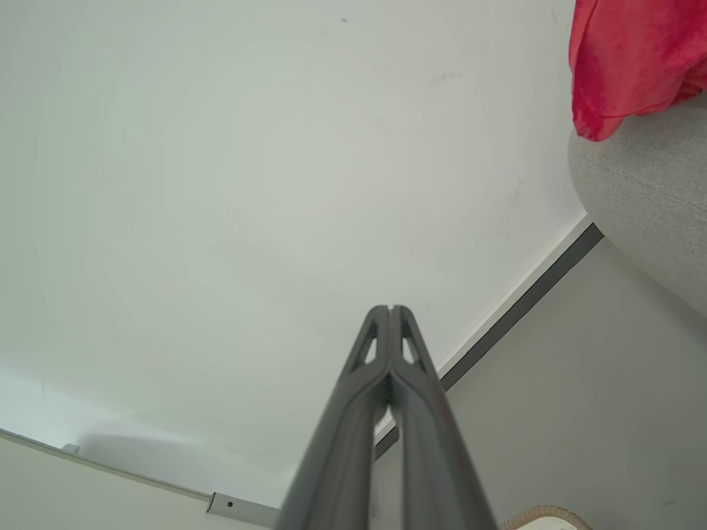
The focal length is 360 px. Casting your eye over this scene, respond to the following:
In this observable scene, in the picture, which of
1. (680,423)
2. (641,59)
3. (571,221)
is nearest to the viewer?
(641,59)

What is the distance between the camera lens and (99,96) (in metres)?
0.588

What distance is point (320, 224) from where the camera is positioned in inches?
26.45

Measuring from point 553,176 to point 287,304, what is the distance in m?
0.558

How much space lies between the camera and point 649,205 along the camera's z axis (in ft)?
0.811

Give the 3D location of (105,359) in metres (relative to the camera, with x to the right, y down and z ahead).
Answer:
(-0.547, 0.211, 0.840)

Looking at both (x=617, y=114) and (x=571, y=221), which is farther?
(x=571, y=221)

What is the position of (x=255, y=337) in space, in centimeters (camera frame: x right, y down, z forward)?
(-20.9, 15.7, 79.8)

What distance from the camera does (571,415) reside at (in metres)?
0.536

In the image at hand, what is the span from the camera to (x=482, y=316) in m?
0.755

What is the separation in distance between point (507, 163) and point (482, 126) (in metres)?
0.076

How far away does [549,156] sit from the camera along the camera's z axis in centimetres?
59.5

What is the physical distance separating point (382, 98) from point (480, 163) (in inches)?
7.53

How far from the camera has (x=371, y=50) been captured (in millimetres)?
543

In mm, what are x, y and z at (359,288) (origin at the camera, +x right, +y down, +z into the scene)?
(12, 47, 731)

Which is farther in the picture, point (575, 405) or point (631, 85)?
point (575, 405)

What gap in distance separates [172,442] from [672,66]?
1.181m

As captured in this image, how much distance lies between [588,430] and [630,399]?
7.8 centimetres

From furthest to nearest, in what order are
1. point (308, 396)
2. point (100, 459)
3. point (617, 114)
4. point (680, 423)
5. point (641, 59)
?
point (100, 459) > point (308, 396) > point (680, 423) > point (617, 114) > point (641, 59)

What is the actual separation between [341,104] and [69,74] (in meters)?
0.393

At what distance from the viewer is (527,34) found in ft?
1.704

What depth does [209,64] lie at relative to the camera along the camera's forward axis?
0.562 meters

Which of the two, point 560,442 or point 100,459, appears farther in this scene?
point 100,459
